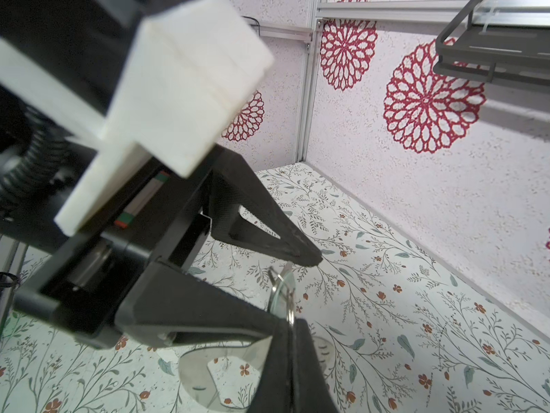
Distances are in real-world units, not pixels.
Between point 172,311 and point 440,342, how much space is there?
43.1 centimetres

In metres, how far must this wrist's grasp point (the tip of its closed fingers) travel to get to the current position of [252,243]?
0.071

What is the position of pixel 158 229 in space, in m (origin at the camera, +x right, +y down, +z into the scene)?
(-0.047, 0.009, 0.099)

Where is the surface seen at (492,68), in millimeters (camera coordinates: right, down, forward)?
(293, -174, 283)

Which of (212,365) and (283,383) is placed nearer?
(283,383)

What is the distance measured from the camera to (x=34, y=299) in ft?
0.259

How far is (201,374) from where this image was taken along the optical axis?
315mm

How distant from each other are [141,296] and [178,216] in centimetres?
3.3

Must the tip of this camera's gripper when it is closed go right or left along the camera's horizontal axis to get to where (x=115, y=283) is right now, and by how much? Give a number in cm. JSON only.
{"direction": "left", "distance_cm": 6.8}

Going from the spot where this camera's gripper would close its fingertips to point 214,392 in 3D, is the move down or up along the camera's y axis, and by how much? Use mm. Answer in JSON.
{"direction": "down", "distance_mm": 170}

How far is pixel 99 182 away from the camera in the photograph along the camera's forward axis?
0.226 ft

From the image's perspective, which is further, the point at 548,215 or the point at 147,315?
the point at 548,215

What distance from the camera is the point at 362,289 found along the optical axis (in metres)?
0.423

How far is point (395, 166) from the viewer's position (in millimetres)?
565

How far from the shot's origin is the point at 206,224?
0.152m

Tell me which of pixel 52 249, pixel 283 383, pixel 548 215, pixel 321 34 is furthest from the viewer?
pixel 321 34

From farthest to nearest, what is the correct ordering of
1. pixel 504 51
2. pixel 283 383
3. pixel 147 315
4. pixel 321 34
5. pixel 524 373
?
pixel 321 34 > pixel 524 373 > pixel 504 51 > pixel 147 315 > pixel 283 383

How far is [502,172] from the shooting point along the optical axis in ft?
1.266

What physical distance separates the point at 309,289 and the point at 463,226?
356 millimetres

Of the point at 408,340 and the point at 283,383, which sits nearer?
the point at 283,383

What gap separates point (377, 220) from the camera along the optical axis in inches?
22.95

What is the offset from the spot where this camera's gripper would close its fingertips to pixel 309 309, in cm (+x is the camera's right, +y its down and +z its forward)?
(5.2, 11.4, 29.3)

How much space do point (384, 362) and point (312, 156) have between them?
0.636 m

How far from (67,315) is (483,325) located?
21.20 inches

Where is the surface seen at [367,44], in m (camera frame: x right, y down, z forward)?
(0.233, -0.381, 0.552)

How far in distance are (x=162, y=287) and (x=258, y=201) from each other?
0.197 ft

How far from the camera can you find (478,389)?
0.303 metres
